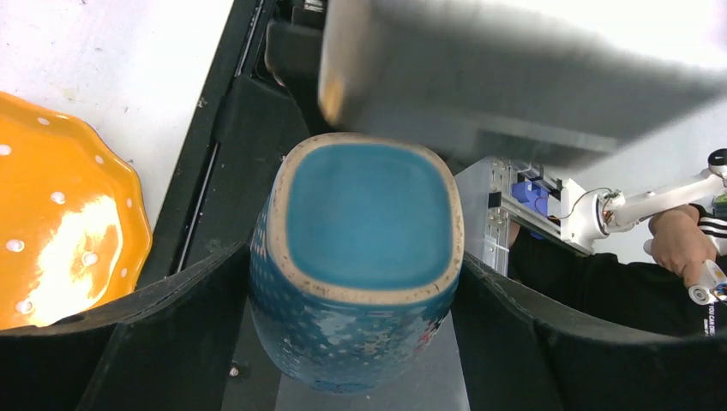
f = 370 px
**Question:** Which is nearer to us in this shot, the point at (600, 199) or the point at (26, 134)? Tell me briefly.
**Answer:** The point at (26, 134).

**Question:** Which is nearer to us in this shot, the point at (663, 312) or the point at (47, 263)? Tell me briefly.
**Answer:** The point at (47, 263).

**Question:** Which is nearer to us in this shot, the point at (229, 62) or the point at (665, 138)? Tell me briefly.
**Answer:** The point at (229, 62).

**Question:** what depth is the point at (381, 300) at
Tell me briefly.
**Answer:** Somewhere near 88 mm.

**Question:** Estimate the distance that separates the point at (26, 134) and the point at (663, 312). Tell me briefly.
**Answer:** It comes to 1087 mm.

